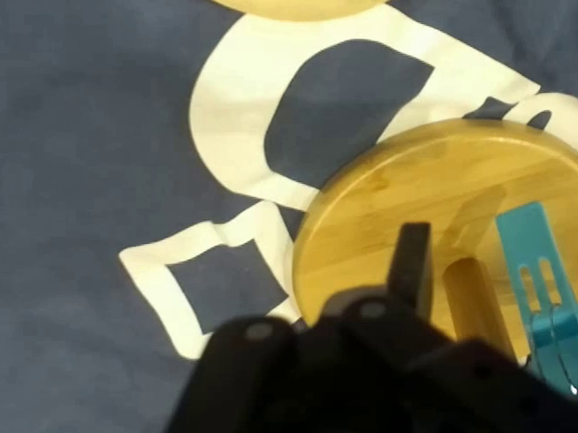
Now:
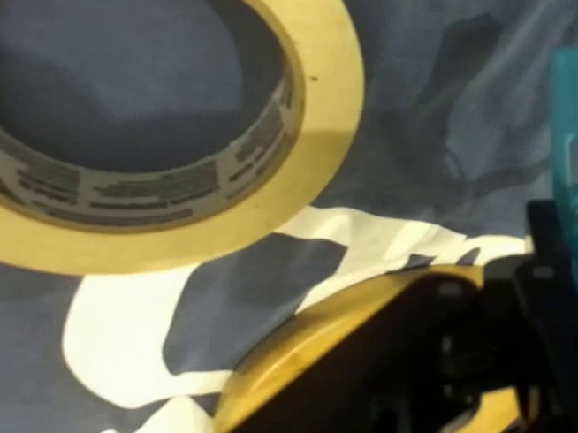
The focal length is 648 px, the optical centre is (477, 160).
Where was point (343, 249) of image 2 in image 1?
[430, 70]
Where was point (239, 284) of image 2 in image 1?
[338, 90]
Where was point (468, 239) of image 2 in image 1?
[542, 91]
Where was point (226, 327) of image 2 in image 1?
[320, 132]
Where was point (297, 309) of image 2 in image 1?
[378, 138]
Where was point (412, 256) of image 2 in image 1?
[489, 100]
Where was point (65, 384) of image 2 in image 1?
[184, 147]
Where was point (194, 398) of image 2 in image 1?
[281, 209]
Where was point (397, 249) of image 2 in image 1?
[478, 86]
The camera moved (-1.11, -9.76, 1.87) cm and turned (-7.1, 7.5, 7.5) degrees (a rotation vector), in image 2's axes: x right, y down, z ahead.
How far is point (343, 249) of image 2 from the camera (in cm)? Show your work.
Same point in image 1: (430, 70)
Lens distortion: small
With the camera's turn undone = (430, 70) rotated by (7.1, -7.5, -7.5) degrees = (324, -3)
Parallax in y = -3 - 249 = -252 px
Pixels from centre = -3 - 160 = -163 px
Depth = (focal length * move down - pixels from centre * move ahead) / parallax = (648 * (-9.76) - (-163) * 1.87) / (-252) = (-6324.48 - (-304.81)) / (-252) = -6019.67 / (-252) = 23.9 cm
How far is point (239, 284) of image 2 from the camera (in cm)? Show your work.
Same point in image 1: (338, 90)
Lens distortion: small
With the camera's turn undone = (338, 90) rotated by (7.1, -7.5, -7.5) degrees = (228, 29)
Parallax in y = 29 - 284 = -255 px
Pixels from centre = 29 - 160 = -131 px
Depth = (focal length * move down - pixels from centre * move ahead) / parallax = (648 * (-9.76) - (-131) * 1.87) / (-255) = (-6324.48 - (-244.97)) / (-255) = -6079.51 / (-255) = 23.8 cm
